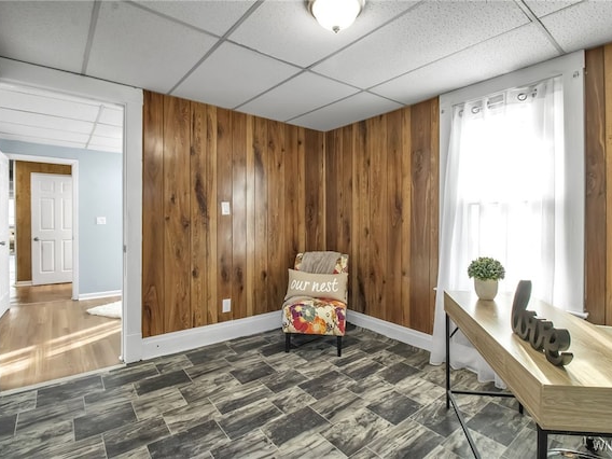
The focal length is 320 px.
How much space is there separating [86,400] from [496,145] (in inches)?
138

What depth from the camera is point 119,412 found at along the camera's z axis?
6.88ft

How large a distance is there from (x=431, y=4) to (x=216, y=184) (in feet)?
7.83

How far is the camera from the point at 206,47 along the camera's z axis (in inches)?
83.8

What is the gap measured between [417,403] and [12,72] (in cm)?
365

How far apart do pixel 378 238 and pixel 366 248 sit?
209mm

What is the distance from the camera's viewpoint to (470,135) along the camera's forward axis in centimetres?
265

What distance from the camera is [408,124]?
318 cm

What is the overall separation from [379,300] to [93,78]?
10.9 ft

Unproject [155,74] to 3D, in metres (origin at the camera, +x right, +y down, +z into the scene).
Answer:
(-1.17, -1.21, 2.55)

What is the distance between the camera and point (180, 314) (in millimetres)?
3092

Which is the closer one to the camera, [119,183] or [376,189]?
[376,189]

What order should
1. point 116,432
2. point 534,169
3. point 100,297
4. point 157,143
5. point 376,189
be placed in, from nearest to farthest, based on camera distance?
point 116,432 < point 534,169 < point 157,143 < point 376,189 < point 100,297

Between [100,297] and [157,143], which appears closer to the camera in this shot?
[157,143]

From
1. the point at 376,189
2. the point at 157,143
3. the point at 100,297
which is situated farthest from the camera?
the point at 100,297

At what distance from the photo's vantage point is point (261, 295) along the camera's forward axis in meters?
3.64

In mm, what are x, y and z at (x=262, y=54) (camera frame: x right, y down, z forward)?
(-294, -1189, 2200)

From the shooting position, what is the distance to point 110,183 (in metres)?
5.49

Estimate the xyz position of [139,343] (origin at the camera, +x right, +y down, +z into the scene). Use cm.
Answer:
(-145, 100, 286)

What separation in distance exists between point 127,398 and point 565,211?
3257 millimetres

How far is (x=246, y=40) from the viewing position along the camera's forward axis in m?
2.03

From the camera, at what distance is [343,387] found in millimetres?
2385

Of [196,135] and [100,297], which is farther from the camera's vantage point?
[100,297]
